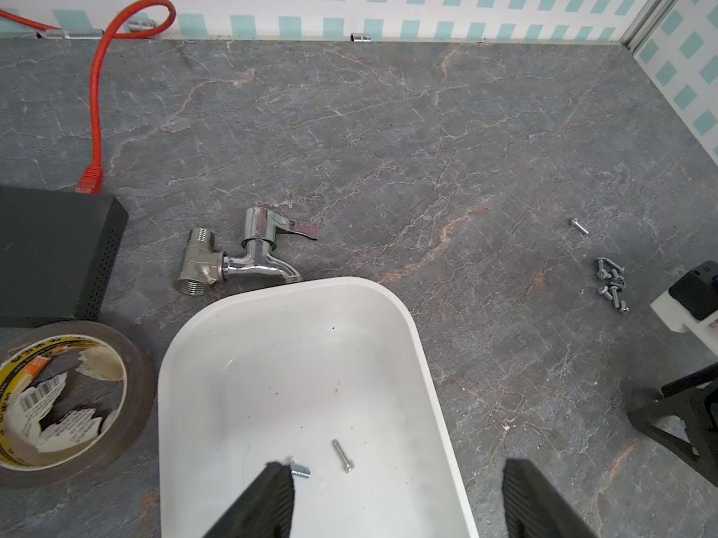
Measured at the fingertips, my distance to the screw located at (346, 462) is 18 cm.
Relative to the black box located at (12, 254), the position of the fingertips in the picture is lower.
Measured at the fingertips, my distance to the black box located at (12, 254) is 32 cm.
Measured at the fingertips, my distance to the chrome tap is 24 cm.
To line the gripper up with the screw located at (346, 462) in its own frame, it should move 3 cm left and 13 cm down.
